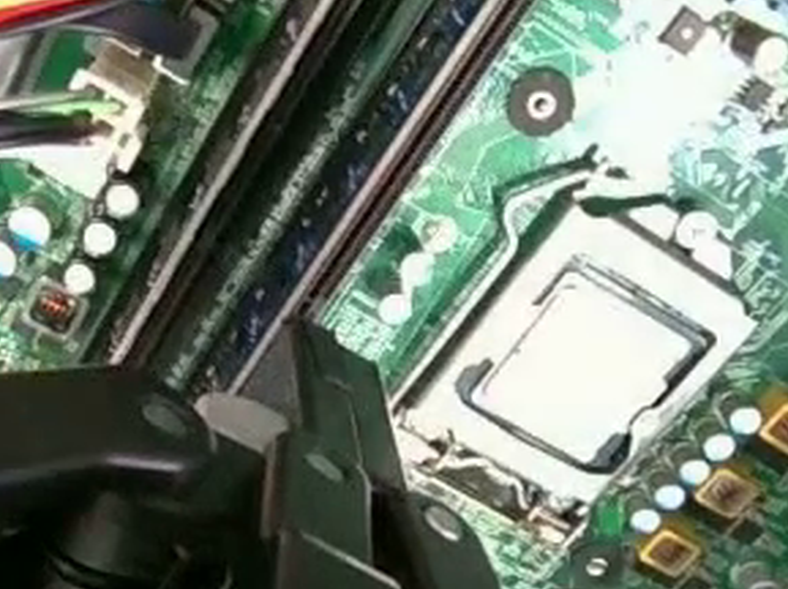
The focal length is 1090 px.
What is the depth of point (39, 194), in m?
0.203
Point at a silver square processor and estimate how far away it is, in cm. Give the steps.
Location: (573, 358)
Edges: (490, 463), (669, 246)
Size in the image = √((669 − 490)² + (463 − 246)²) = 281 px
True size ≈ 5.5 cm
Depth = focal length × true size ÷ size in the image = 1090 × 5.5 ÷ 281 = 21.3 cm
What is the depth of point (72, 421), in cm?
11.0
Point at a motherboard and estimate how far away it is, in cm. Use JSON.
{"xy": [693, 189], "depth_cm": 19.9}
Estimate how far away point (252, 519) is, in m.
0.115
